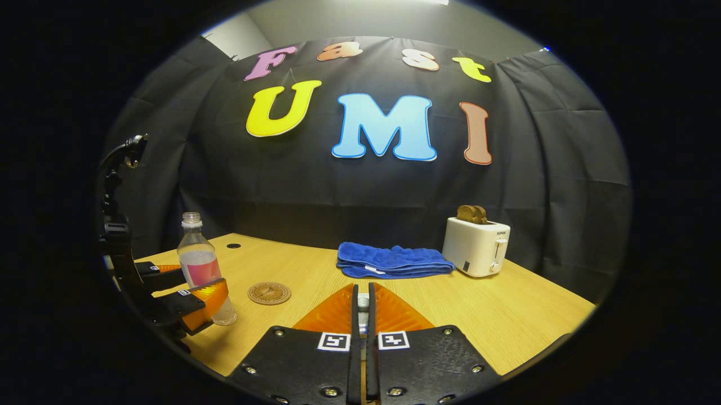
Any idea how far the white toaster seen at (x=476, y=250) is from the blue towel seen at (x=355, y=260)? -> 13.3 inches.
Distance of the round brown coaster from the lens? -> 11.5 inches.
